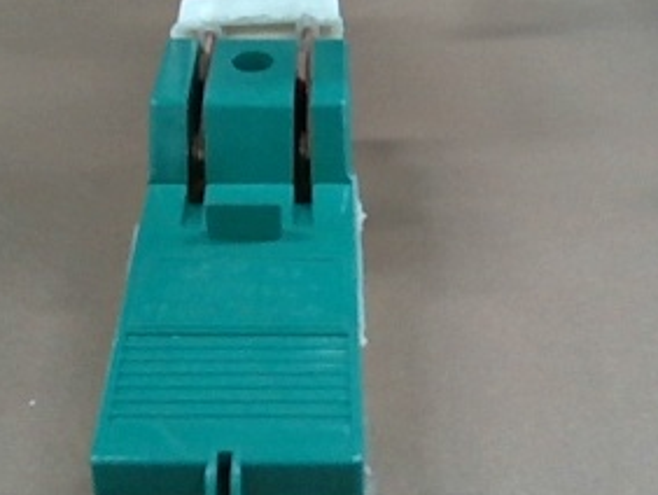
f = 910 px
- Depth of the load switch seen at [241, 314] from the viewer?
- The depth is 0.161 m.
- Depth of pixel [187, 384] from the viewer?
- The depth is 0.149 m.
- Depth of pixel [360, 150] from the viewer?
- The depth is 0.251 m.
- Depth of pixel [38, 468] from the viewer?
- The depth is 0.171 m.
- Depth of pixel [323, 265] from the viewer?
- The depth is 0.170 m.
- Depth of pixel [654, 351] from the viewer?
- The depth is 0.195 m.
